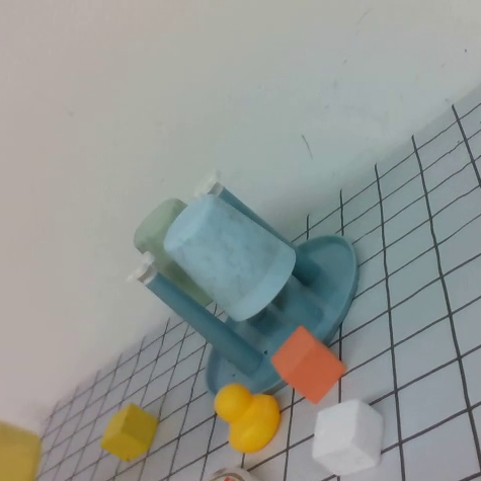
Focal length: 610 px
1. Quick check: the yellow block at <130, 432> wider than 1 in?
Yes
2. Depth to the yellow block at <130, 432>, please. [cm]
55.0
